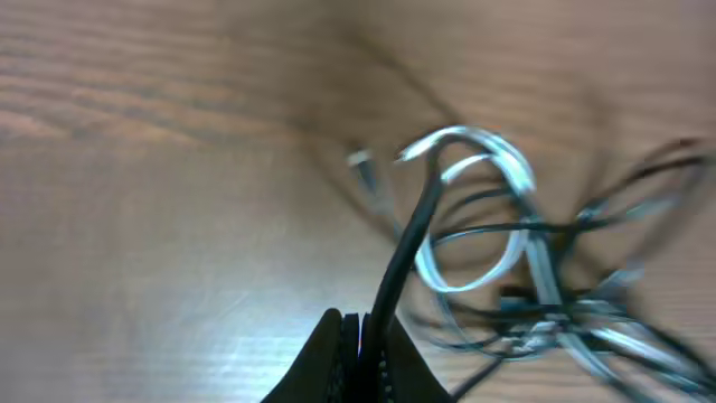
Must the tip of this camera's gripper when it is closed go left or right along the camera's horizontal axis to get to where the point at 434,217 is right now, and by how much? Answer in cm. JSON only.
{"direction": "right", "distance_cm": 5.1}

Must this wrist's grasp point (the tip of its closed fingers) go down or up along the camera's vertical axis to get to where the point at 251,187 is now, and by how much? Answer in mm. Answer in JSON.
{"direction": "up", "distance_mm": 43}

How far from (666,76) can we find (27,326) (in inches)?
18.54

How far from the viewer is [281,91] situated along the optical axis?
9.41 inches

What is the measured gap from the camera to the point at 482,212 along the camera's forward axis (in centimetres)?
25.2

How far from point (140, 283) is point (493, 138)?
0.823 ft

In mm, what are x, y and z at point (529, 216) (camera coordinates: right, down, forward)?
(120, 10, 257)

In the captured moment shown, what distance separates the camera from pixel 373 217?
0.794 ft

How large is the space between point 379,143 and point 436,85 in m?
0.059

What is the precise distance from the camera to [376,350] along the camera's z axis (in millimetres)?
78

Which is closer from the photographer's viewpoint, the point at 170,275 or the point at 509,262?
the point at 170,275

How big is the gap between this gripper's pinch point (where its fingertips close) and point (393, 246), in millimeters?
149

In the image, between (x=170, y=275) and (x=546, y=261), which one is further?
(x=546, y=261)

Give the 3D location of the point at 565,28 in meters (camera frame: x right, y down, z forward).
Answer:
(0.154, -0.131, 0.271)

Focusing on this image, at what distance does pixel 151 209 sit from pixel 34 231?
6.7 cm

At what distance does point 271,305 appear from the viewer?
0.230m

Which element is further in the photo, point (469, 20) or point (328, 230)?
point (469, 20)

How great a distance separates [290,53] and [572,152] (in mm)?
213

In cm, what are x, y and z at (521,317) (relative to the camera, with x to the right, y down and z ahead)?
(11.2, 8.0, 25.2)

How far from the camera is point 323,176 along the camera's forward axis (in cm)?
23.9

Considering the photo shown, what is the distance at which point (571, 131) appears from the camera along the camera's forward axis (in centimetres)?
26.6

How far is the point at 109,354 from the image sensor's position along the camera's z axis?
0.216 meters

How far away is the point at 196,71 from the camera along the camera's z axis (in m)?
0.233

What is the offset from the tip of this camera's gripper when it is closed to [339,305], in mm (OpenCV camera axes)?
(-13, 33, 141)

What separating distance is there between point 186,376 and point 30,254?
117 millimetres
